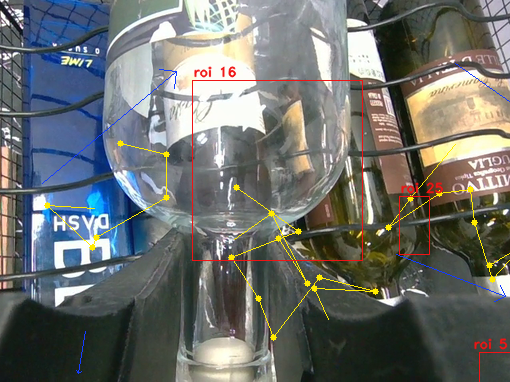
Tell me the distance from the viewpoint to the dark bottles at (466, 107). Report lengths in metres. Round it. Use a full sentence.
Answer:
The dark bottles at (466, 107) sits 0.24 m from the camera.
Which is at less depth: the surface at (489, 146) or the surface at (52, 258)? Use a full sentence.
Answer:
Looking at the surface at (489, 146) and the surface at (52, 258), the camera sits closer to the surface at (52, 258).
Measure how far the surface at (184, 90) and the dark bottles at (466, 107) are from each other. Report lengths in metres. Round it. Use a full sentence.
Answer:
The 3D distance between the surface at (184, 90) and the dark bottles at (466, 107) comes to 0.22 m.
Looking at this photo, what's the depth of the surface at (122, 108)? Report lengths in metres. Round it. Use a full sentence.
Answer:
Measured from the camera, the surface at (122, 108) is 0.11 m away.
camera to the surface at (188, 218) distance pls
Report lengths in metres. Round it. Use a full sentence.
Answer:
From the viewpoint of this photo, the surface at (188, 218) is 0.11 m away.
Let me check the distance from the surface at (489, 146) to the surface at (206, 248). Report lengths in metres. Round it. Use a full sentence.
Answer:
Going straight from the surface at (489, 146) to the surface at (206, 248) covers 0.21 m.
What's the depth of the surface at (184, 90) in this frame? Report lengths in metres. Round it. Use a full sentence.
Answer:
Along the camera's viewing axis, the surface at (184, 90) is 0.10 m out.
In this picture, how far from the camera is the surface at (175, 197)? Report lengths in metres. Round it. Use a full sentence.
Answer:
The distance from the camera to the surface at (175, 197) is 0.10 m.
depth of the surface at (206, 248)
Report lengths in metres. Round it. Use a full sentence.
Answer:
Looking through the camera, the surface at (206, 248) is about 0.11 m away.
